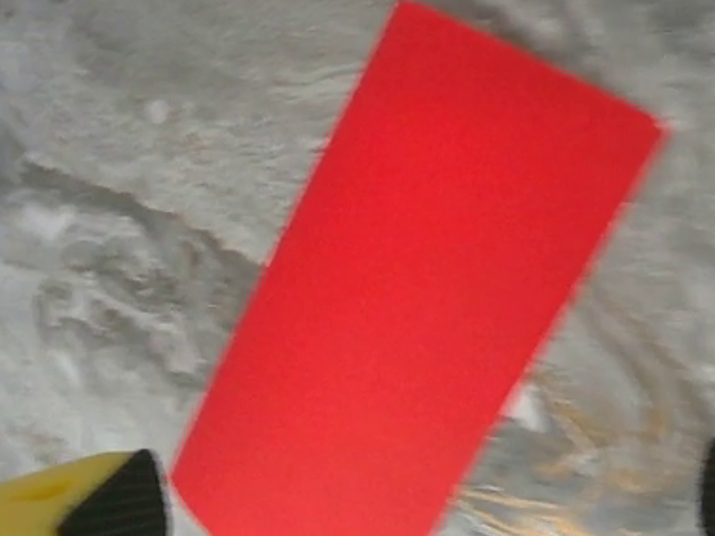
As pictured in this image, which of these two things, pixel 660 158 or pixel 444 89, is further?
pixel 444 89

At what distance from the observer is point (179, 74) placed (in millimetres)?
292

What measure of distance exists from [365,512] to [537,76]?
146 mm

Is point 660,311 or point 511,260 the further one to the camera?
point 511,260

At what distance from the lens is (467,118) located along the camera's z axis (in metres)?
0.221

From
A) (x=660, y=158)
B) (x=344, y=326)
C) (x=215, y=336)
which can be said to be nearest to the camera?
(x=660, y=158)

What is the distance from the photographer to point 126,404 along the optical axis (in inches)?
12.15

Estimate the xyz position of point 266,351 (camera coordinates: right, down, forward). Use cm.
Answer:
(-3.1, 2.9, 26.6)

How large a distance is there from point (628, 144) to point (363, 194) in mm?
87

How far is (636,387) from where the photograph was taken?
7.62 inches

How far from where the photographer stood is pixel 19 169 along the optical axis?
351mm

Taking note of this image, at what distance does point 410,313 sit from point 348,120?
0.068 meters

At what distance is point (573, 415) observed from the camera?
0.204 meters

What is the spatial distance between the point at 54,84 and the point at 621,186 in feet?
0.851

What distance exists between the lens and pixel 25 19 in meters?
0.351

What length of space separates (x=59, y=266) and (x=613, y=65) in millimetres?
248

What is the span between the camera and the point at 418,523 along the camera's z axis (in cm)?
23.2

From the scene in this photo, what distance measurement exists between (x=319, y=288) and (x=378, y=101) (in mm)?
66

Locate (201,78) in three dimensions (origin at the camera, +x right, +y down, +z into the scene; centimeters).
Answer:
(-5.9, -7.3, 28.5)

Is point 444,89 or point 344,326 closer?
point 444,89

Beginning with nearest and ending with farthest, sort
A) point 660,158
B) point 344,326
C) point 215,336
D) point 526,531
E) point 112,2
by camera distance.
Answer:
1. point 660,158
2. point 526,531
3. point 344,326
4. point 215,336
5. point 112,2

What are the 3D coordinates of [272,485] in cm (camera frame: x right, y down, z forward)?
(-2.9, 7.4, 26.5)

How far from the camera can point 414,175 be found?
23.1 cm
